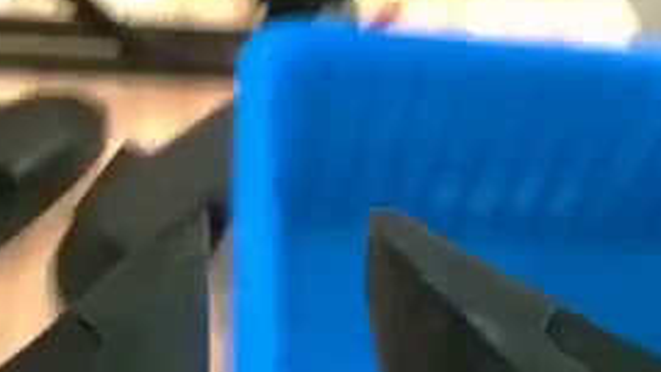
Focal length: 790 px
What's farther from the viewpoint: the point at (460, 127) or the point at (484, 327)?
The point at (460, 127)
the point at (511, 66) vs the point at (528, 207), which is further away
The point at (528, 207)
From this vantage point, how far off is the point at (52, 368)?
6.3 cm
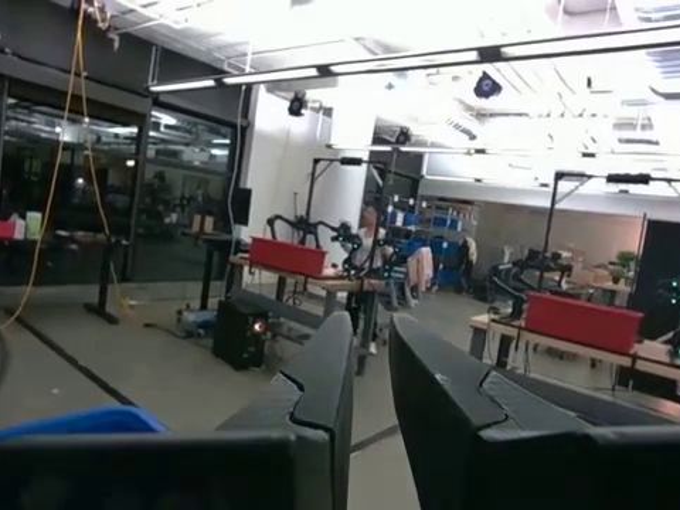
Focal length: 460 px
What's farther from the viewpoint: the point at (442, 482) or the point at (183, 319)?
The point at (183, 319)
the point at (20, 227) vs the point at (493, 424), which is further away
The point at (20, 227)
From this vantage point, how far off is the point at (602, 354)?
244.7 cm
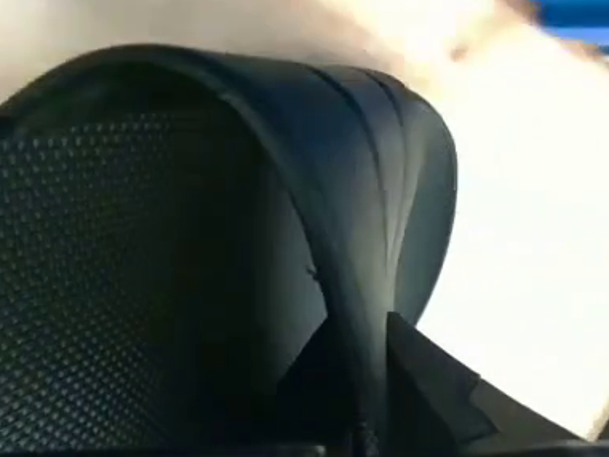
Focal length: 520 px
What's farther from the viewpoint: the point at (82, 377) or the point at (517, 42)?
The point at (517, 42)
the point at (222, 336) vs the point at (449, 111), which is further away
The point at (449, 111)
From this vantage point, how far off is the point at (507, 363)?
24.2 cm
